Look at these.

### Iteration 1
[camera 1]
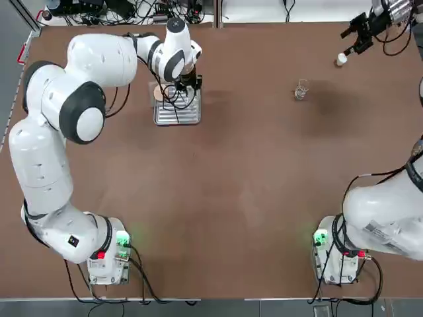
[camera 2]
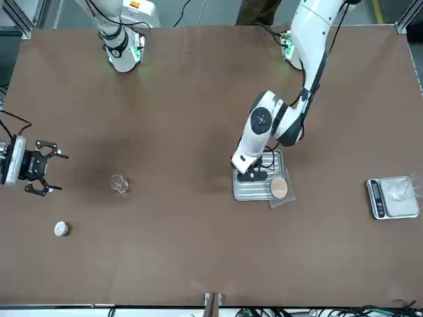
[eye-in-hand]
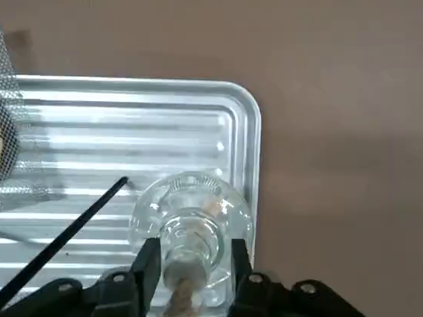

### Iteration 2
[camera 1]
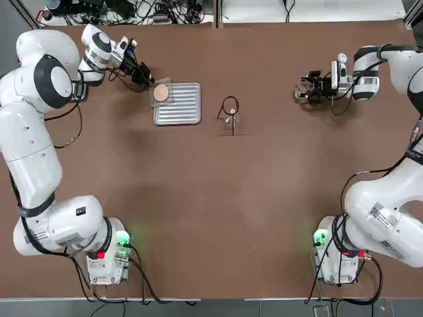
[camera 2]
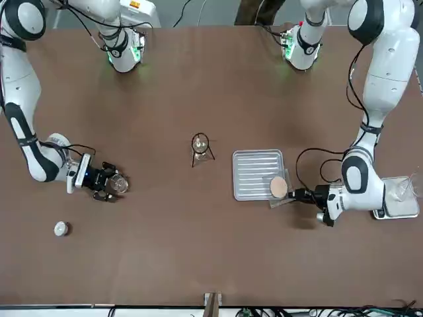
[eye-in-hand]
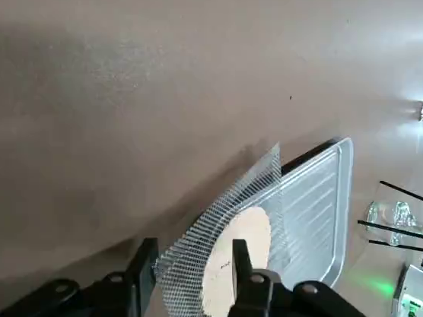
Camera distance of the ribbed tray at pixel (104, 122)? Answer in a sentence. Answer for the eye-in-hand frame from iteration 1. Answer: From where the picture was taken, the ribbed tray at pixel (104, 122) is about 217 mm away.
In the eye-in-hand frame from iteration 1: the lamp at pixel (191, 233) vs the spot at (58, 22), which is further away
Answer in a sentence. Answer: Between the lamp at pixel (191, 233) and the spot at (58, 22), the more distant from the lens is the spot at (58, 22).
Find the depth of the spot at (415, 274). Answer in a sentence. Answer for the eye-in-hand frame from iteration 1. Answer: The photo places the spot at (415, 274) at a depth of 246 mm.
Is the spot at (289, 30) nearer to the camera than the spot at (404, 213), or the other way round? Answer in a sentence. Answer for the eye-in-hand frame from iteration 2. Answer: Looking at the spot at (404, 213) and the spot at (289, 30), what sits nearer the lens is the spot at (289, 30).
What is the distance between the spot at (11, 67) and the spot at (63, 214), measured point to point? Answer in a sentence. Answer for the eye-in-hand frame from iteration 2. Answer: Between the spot at (11, 67) and the spot at (63, 214), the distance is 63 mm.
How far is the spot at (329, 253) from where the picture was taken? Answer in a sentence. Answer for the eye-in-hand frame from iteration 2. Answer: The spot at (329, 253) has a depth from the camera of 389 mm.
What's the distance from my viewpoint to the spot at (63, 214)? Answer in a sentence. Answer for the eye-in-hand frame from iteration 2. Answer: The camera is separated from the spot at (63, 214) by 129 mm.
